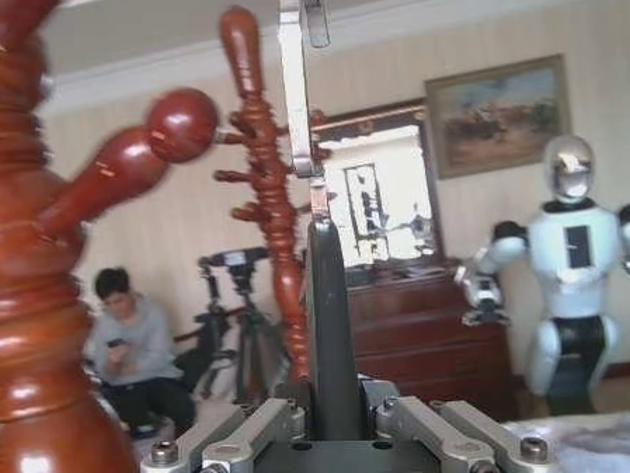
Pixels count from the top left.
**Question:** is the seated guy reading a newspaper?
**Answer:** No, he's looking at a phone in his hand.

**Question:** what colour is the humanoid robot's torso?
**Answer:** White with black parts

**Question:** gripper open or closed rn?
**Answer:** The gripper looks closed.

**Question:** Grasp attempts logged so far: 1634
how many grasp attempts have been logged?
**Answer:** 1634 grasp attempts have been logged so far.

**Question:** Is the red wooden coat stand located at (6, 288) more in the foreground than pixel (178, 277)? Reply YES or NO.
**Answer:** YES

